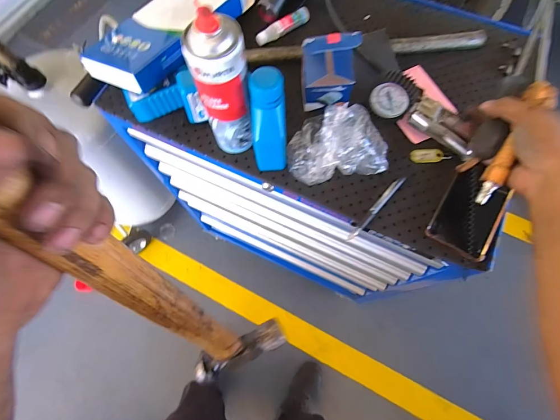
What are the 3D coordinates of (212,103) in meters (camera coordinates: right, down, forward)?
(-0.085, -0.133, 0.395)

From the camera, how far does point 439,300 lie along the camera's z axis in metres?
1.24

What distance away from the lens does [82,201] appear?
0.553ft

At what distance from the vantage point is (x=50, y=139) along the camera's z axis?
0.15 m

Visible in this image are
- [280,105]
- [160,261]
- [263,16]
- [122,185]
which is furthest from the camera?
[160,261]

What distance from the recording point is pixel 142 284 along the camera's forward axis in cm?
22.8

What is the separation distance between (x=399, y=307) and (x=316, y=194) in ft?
3.47

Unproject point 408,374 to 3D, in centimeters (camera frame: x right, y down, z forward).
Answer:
(52.2, 66.6, 129.8)

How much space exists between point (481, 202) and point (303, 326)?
3.632 feet

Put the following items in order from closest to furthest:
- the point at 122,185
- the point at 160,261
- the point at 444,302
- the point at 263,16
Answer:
the point at 263,16 < the point at 122,185 < the point at 444,302 < the point at 160,261

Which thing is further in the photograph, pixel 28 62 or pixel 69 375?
pixel 69 375

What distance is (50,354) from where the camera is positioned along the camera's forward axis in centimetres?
119.5

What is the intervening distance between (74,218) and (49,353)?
1.39 metres

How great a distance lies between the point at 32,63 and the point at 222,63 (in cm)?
71.9

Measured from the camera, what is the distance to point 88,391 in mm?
1259

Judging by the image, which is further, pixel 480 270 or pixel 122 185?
pixel 122 185

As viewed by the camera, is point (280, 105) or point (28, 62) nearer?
point (280, 105)

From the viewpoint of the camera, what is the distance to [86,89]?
0.58 meters

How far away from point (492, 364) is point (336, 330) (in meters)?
0.59

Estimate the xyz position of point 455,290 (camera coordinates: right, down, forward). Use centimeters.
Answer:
(65.8, 30.4, 119.9)

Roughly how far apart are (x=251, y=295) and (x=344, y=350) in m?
0.45

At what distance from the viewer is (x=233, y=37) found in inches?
13.25

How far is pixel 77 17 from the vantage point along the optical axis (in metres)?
1.73
